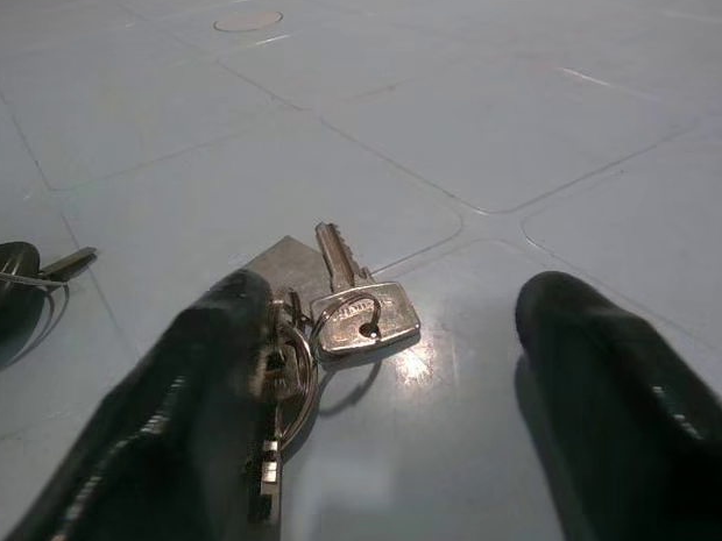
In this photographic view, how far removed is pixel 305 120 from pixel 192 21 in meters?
0.189

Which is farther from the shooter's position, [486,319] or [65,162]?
[65,162]

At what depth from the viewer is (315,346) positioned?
11.1 cm

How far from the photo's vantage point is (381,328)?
11.4 centimetres

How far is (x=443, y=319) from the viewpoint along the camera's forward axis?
119 millimetres

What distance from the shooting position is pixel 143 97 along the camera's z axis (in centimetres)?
23.5

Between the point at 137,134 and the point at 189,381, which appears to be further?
the point at 137,134

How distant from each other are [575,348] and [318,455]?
54 millimetres

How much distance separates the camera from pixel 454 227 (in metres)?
0.143

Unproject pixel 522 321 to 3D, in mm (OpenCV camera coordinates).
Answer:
(36, 11, 104)

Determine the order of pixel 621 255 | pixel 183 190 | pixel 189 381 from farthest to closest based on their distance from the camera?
1. pixel 183 190
2. pixel 621 255
3. pixel 189 381

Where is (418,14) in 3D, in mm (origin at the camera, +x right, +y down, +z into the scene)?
(37, -163, 298)

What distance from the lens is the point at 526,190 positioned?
15.3cm

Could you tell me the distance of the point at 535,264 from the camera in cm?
12.8

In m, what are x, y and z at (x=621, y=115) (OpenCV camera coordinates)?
(0.102, -0.060, 0.183)

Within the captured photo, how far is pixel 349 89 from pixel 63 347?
164 mm

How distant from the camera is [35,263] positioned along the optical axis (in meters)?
0.134

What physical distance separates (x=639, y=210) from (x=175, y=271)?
14.0 cm

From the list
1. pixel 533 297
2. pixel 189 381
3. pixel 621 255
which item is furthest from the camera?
pixel 621 255

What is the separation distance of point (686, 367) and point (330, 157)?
139 mm

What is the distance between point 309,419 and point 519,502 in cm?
4.5

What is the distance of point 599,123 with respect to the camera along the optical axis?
0.180 meters

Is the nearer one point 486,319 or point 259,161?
point 486,319
